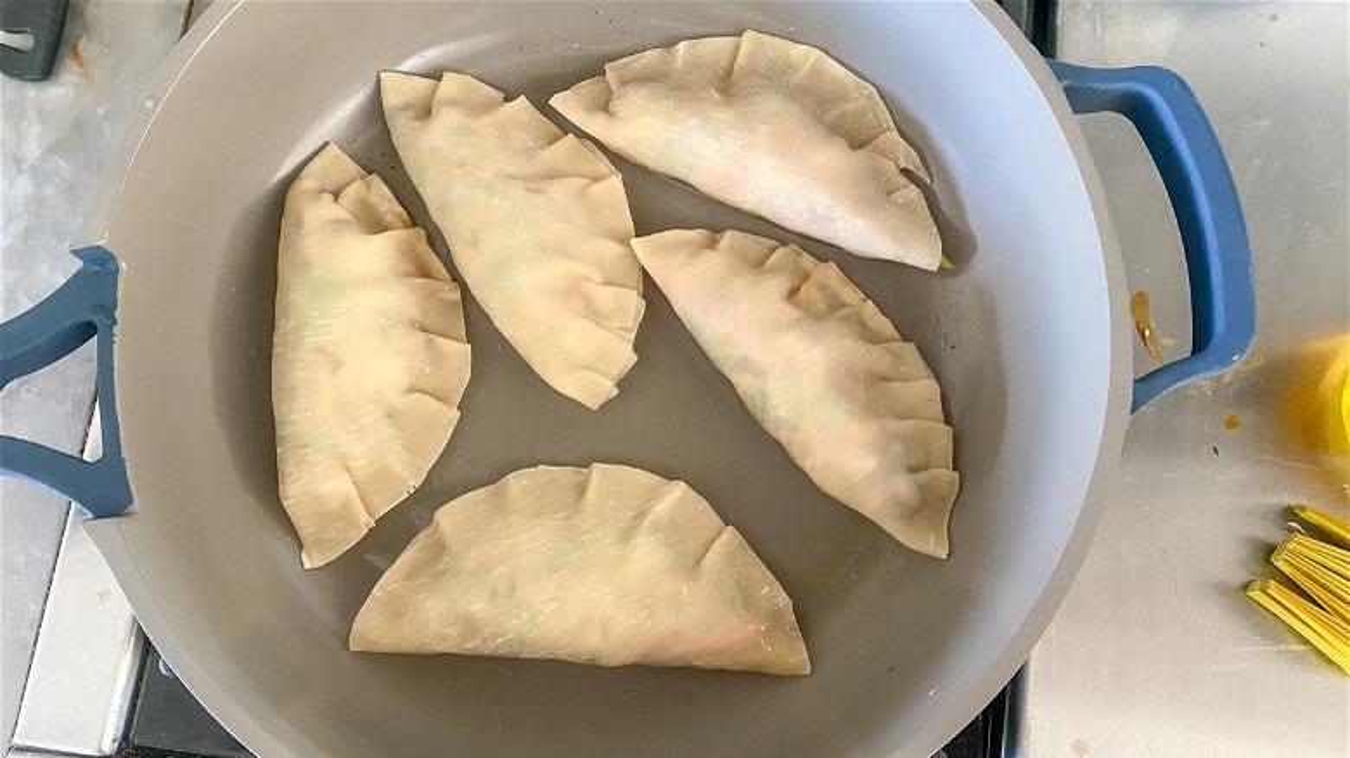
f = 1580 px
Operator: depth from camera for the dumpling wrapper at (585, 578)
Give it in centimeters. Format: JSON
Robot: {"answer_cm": 34.6}
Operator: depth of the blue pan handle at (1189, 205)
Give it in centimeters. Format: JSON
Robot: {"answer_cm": 32.8}
